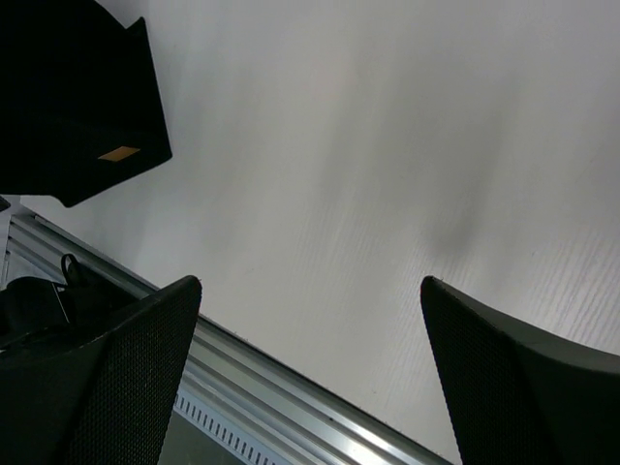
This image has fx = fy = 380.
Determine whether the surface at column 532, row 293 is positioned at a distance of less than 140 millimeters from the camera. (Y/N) N.
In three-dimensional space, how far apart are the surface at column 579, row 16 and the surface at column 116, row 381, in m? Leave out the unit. 0.401
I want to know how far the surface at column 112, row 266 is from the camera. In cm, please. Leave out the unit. 59.2
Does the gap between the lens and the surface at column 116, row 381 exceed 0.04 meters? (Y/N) Y.
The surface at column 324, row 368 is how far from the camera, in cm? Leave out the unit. 42.3
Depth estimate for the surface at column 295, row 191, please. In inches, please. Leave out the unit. 17.0
